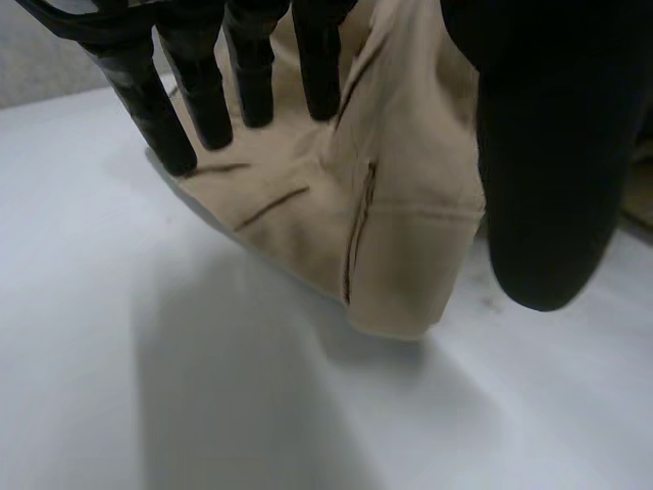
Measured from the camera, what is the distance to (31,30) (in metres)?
0.57

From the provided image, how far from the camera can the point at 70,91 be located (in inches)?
24.61

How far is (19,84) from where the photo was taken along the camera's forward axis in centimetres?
59.6

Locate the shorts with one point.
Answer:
[387,224]

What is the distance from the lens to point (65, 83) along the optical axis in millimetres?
619

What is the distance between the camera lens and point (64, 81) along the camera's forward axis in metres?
0.62
